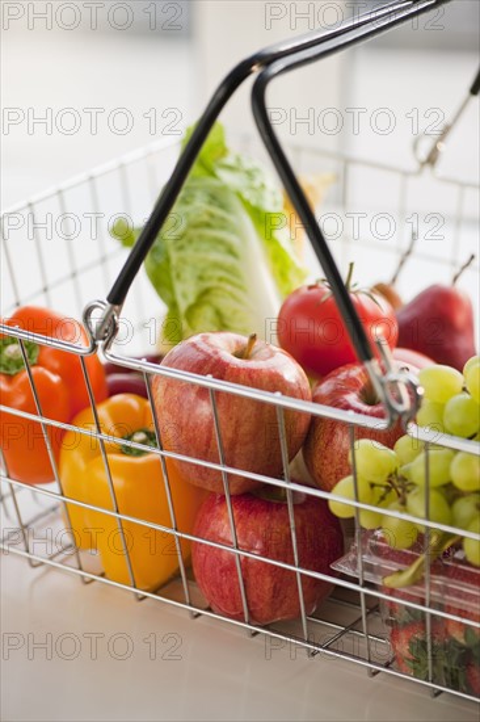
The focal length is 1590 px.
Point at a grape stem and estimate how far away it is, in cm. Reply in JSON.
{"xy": [420, 562], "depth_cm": 72.8}
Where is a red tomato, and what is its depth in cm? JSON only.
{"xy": [328, 327], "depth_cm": 88.2}
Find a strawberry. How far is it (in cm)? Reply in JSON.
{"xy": [419, 649], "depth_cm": 75.8}
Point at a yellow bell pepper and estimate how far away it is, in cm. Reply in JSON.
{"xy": [127, 494], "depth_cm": 84.4}
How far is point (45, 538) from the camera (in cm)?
91.7
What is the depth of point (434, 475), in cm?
71.6
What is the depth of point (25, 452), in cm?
89.0
